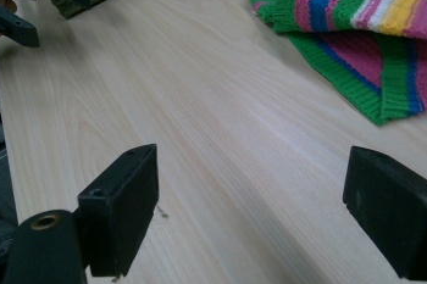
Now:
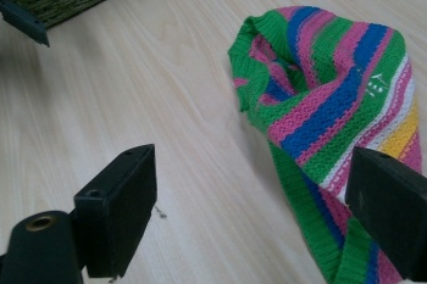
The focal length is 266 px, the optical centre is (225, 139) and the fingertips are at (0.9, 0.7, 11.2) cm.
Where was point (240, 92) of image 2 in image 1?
[261, 9]
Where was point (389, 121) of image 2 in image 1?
out of view
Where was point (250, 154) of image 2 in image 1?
[278, 54]
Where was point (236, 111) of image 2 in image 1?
[258, 30]
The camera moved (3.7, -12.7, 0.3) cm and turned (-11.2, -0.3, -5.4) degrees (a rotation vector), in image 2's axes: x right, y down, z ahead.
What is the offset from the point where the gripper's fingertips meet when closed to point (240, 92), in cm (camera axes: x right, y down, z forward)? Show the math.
In image 1: (261, 9)
Lens distortion: small
Corrected for the turn = (261, 9) rotated by (11.2, 0.3, 5.4) degrees = (283, -58)
Shift in y = -58 - 92 = -150 px
Pixels from centre = -58 - 139 = -197 px
Depth = (focal length · move down - pixels from centre · move ahead) / shift = (266 · (-12.7) - (-197) · 0.3) / (-150) = (-3378.2 - (-59.1)) / (-150) = -3319.1 / (-150) = 22.1 cm
Right of the camera = (x - centre x) · depth / focal length = (240 - 225) · 22.1 / 266 = 1.2 cm
Down from the camera = (y - centre y) · depth / focal length = (92 - 139) · 22.1 / 266 = -3.9 cm
Offset = (right, down, depth) - fingertips = (1.2, -3.9, 22.1) - (0.9, 0.7, 11.2) = (0.3, -4.6, 10.9) cm
Between the fingers? no
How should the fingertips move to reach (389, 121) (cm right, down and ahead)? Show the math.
In image 1: out of view, so can't triangulate
Estimated depth ≈ 16.5 cm
Right of the camera ≈ 10.3 cm
Down from the camera ≈ -1.2 cm
Offset = (right, down, depth) - fingertips = (10.3, -1.2, 16.5) - (0.9, 0.7, 11.2) = (9.4, -1.9, 5.3) cm
Between the fingers? no
